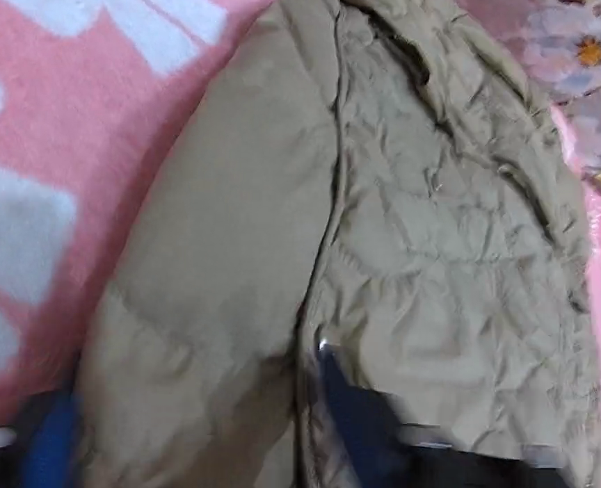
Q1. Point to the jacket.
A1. (346, 236)

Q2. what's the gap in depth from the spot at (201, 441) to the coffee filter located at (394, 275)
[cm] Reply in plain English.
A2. I can't answer that: there isn't a coffee filter in the photo.

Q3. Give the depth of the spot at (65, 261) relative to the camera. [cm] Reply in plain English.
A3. The depth is 11.0 centimetres.

